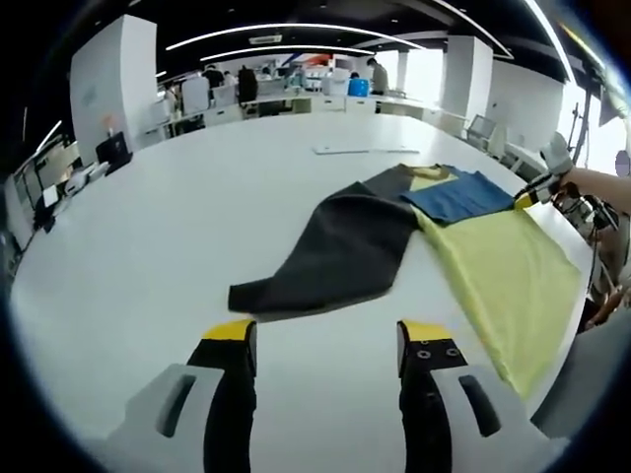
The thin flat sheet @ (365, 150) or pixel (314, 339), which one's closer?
pixel (314, 339)

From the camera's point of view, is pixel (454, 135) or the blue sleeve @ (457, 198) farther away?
pixel (454, 135)

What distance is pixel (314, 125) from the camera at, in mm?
674

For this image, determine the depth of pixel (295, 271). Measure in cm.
20.0

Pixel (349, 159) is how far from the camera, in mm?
429

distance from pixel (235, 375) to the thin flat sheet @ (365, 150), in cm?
50.9

